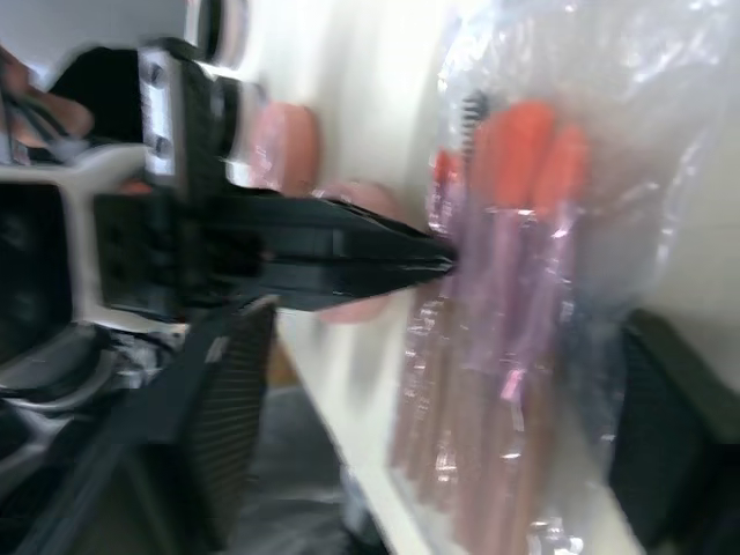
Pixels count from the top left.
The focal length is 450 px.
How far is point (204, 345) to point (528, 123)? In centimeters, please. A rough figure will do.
~8 centimeters
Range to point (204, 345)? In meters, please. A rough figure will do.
The camera is 0.07 meters from point (204, 345).
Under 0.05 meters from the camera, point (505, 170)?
No
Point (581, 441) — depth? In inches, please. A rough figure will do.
I'd estimate 3 inches.
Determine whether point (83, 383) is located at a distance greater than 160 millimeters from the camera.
Yes
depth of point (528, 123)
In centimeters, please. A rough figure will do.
Roughly 10 centimeters.
